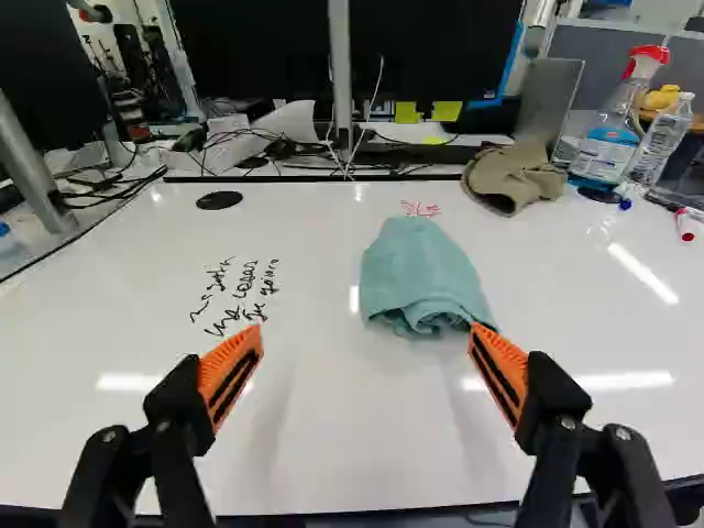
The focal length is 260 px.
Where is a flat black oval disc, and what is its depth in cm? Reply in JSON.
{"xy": [220, 199], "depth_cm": 53.3}
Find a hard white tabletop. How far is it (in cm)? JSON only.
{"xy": [330, 441], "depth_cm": 20.6}
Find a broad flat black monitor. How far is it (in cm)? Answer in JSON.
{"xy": [441, 51], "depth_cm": 60.1}
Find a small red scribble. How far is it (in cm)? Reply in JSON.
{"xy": [418, 208], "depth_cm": 52.4}
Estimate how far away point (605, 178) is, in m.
0.558
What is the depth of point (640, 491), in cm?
7.9
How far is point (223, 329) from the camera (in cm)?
28.7
